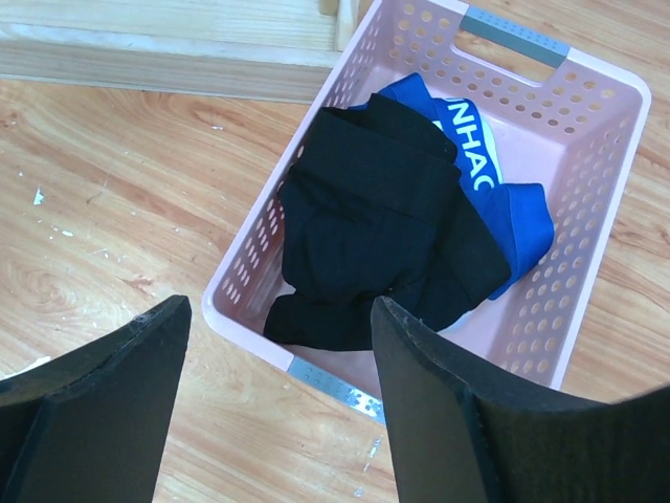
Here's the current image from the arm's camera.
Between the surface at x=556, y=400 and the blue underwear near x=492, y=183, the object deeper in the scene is the blue underwear near x=492, y=183.
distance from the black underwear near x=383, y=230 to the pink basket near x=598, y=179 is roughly 17.7 cm
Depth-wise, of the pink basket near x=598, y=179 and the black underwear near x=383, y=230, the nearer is the black underwear.
